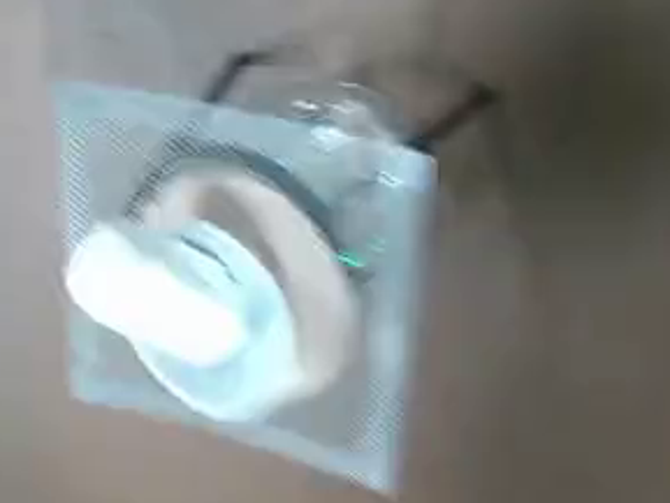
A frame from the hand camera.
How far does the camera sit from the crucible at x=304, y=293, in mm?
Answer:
288mm
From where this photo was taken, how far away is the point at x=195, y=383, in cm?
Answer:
29.5cm
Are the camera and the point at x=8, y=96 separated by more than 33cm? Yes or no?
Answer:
yes
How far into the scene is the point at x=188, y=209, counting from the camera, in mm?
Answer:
277mm
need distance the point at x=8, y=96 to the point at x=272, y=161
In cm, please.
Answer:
24.1cm
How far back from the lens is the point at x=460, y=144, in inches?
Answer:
15.4in
